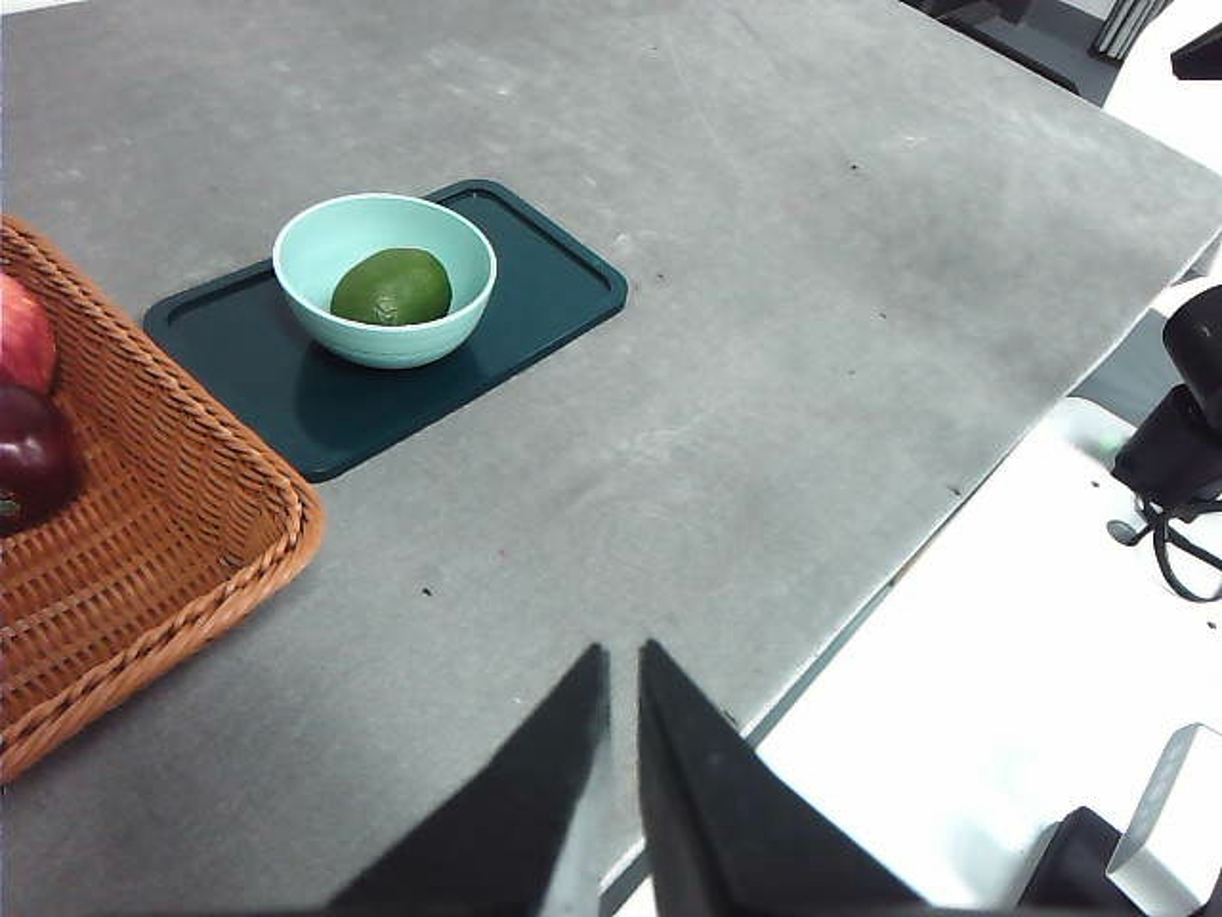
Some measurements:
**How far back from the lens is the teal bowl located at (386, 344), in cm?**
approx. 47 centimeters

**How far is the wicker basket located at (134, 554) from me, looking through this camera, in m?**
approx. 0.40 meters

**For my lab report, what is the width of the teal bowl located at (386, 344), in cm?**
approx. 12 centimeters

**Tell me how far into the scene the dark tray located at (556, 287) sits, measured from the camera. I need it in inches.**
approx. 23 inches

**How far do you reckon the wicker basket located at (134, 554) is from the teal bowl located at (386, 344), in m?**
approx. 0.16 meters

